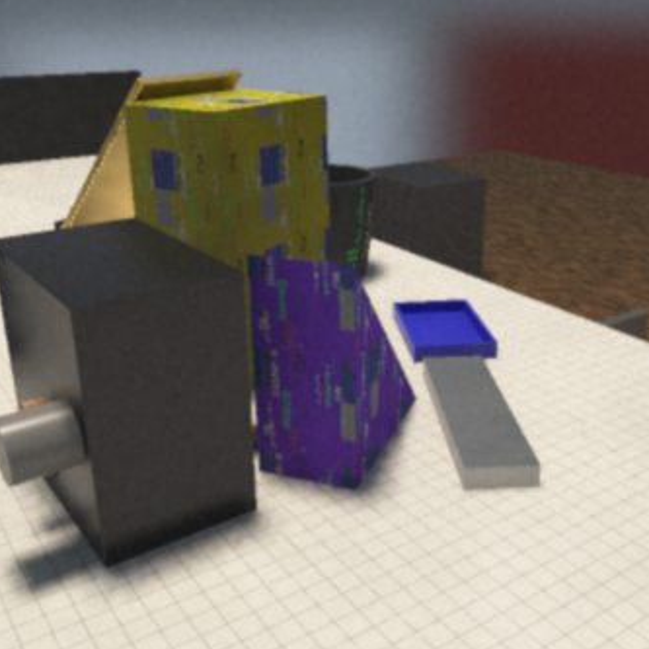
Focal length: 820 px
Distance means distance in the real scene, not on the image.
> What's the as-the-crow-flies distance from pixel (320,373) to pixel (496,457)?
0.087 m
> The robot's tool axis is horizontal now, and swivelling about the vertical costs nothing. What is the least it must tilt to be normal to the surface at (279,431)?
0°
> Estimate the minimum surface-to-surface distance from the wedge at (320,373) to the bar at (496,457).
0.007 m
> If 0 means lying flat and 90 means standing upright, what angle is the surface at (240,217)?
90°
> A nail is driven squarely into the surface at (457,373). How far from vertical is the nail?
0°
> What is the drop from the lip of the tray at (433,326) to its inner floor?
0.008 m
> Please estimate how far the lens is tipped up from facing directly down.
69°
